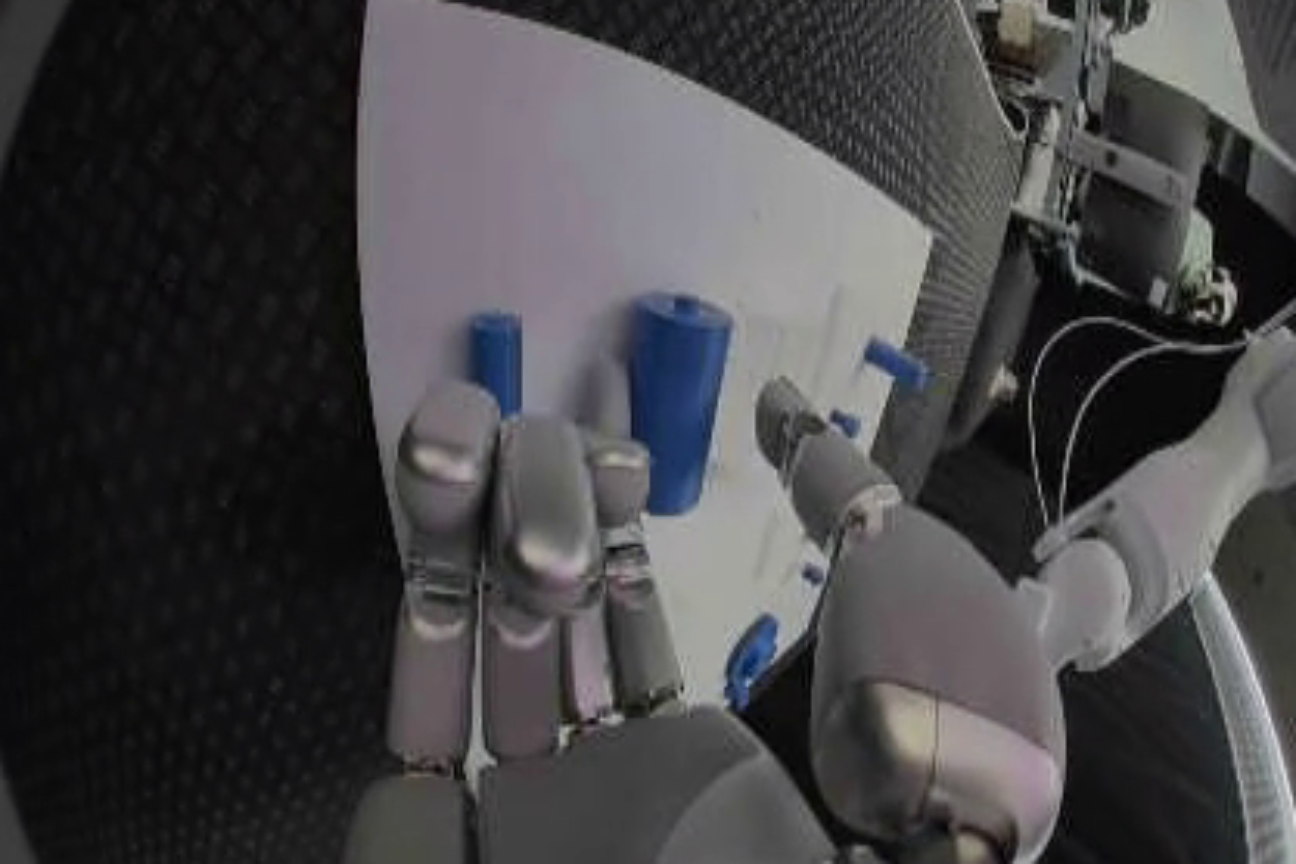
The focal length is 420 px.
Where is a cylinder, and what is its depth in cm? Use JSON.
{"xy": [682, 343], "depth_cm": 12.2}
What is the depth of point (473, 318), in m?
0.098
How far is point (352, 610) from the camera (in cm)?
11.0
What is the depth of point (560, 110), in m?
0.094
